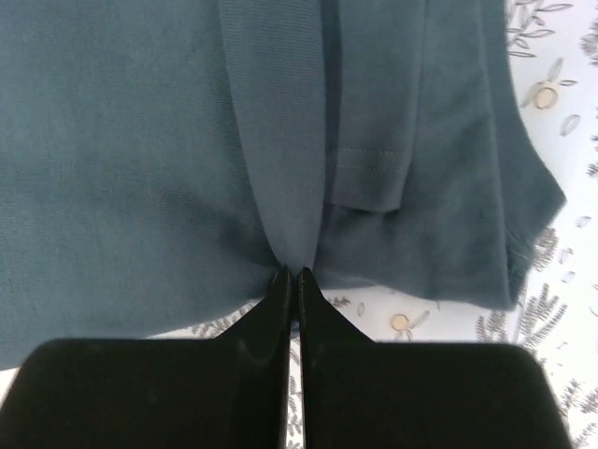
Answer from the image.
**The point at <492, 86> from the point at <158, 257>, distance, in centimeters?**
About 13.2 cm

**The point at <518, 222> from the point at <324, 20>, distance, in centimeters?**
About 10.0 cm

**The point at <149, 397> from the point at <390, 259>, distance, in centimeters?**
About 12.6 cm

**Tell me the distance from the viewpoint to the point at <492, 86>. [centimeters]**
About 12.5 cm

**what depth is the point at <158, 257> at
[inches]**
About 5.3 in

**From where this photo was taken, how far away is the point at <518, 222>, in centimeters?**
About 13.7 cm

